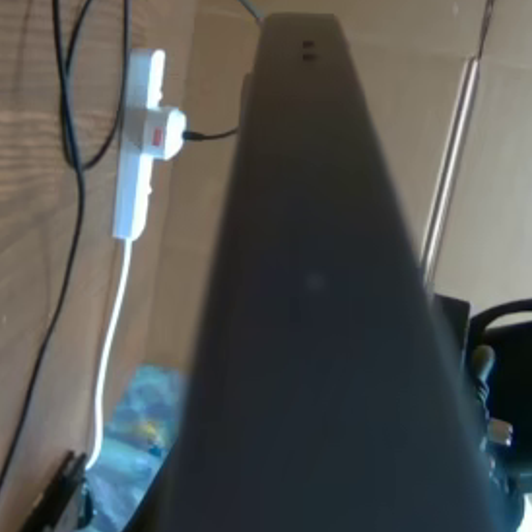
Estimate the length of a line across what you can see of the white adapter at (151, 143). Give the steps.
True span ≈ 19.7 cm
Opposite edges: (144, 225), (160, 51)
Span in pixels = sqrt((160 - 144)^2 + (225 - 51)^2) = 175 px
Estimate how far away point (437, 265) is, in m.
1.037
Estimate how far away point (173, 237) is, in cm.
105.8
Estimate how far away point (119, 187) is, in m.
0.673
